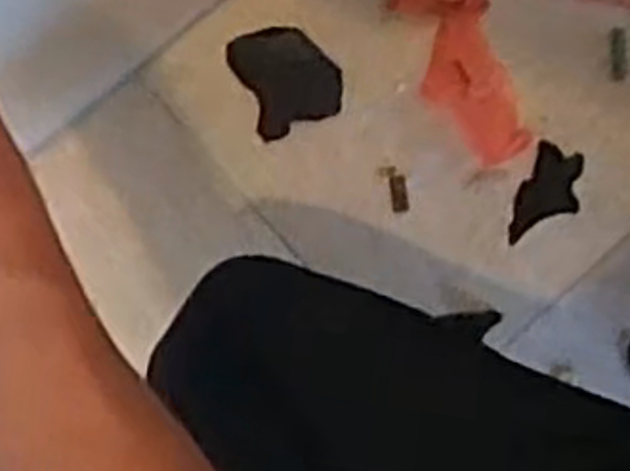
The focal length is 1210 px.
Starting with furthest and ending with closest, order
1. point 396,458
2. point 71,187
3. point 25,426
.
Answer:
point 71,187 > point 396,458 > point 25,426

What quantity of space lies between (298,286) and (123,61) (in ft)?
0.916

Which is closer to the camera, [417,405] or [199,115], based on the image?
[417,405]

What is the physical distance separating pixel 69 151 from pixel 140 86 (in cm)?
6.5

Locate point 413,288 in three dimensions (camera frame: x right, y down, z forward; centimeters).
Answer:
(6.3, 3.5, 79.5)

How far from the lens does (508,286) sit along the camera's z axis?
2.602 ft

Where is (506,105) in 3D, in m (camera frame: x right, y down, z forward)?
(0.125, -0.085, 0.816)

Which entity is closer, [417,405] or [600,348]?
[417,405]

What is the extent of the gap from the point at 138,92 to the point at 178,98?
2.8cm

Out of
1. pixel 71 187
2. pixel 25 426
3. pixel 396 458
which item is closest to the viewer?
pixel 25 426

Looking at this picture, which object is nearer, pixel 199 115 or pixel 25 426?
pixel 25 426

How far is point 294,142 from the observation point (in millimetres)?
812

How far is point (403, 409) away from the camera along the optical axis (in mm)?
525

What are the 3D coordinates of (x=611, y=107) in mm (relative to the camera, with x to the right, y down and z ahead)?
(194, -84, 826)

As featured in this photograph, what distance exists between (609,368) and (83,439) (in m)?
0.504

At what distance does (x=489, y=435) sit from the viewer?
0.520 meters

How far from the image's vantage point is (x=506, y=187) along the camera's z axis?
0.807 metres

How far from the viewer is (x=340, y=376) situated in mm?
533

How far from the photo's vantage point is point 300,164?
810 millimetres

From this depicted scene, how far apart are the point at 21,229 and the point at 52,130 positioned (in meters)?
0.439

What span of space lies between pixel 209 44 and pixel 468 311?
247 millimetres

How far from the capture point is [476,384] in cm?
54.1

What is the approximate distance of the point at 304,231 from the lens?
0.799 meters
